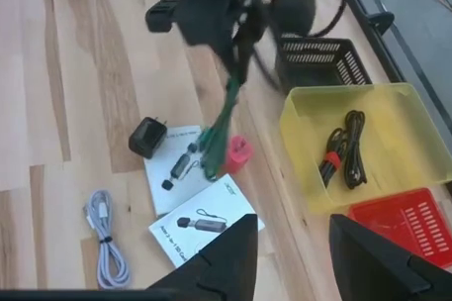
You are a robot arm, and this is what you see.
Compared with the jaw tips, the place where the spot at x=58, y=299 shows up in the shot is lower.
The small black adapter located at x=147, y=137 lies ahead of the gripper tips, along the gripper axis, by 28 cm.
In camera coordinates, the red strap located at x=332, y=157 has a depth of 48 cm.
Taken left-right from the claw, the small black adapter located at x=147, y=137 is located 15 cm left.
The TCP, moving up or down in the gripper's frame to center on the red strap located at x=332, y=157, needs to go 10 cm down.
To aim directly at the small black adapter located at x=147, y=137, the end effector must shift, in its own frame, down.
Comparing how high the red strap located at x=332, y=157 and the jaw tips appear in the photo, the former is higher.
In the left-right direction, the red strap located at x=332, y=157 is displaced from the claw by 9 cm right.
